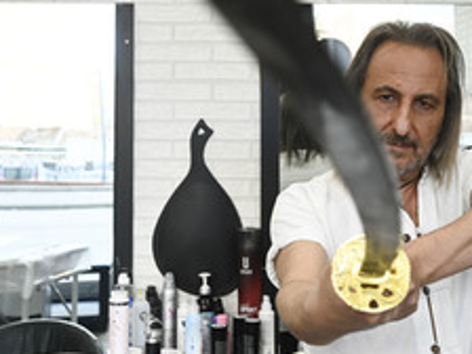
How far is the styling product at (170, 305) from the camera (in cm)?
225.1
